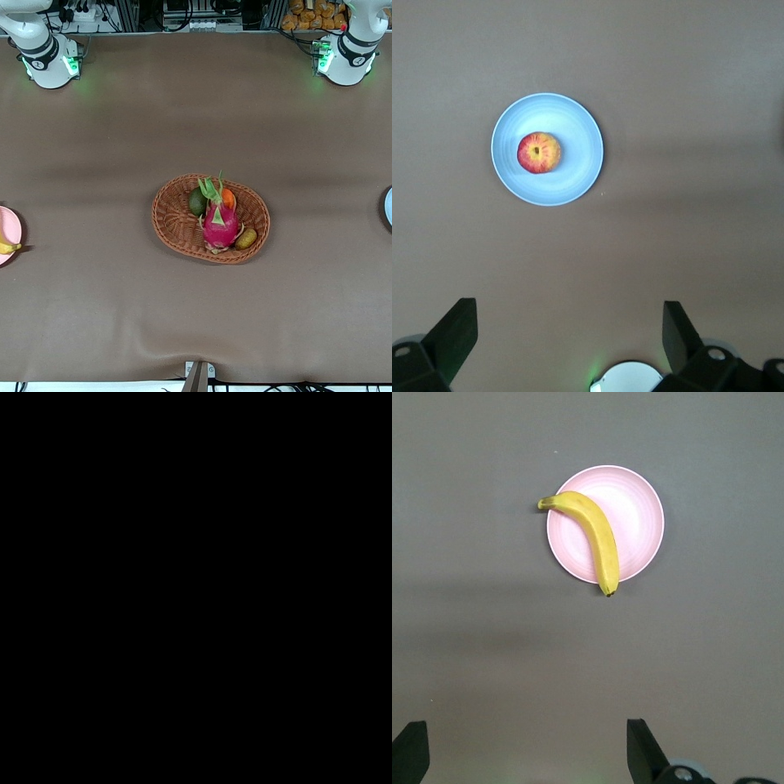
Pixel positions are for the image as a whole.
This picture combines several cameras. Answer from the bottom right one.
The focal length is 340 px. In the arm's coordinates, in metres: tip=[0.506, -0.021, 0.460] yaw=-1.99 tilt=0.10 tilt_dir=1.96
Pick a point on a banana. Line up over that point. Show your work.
Banana: pixel (591, 537)
Where the gripper would land: (559, 587)
Gap right in the picture ≈ 0.056 m
Gap up in the picture ≈ 0.088 m
Picture right, in the arm's axes = (cos(yaw), sin(yaw)) = (cos(-1.99), sin(-1.99)) = (-0.407, -0.913)
Picture up, in the arm's axes = (-sin(yaw), cos(yaw)) = (0.913, -0.407)
Move = gap right × picture right + gap up × picture up = 0.056 × (-0.407, -0.913) + 0.088 × (0.913, -0.407) = (0.058, -0.087) m
Target = tip + move = (0.506, -0.021) + (0.058, -0.087) = (0.564, -0.108) m
Length of the move = √(0.058² + (-0.087)²) = 0.105 m
Lined up to begin with (within 0.02 m)? 0.105 ≥ 0.02, so no
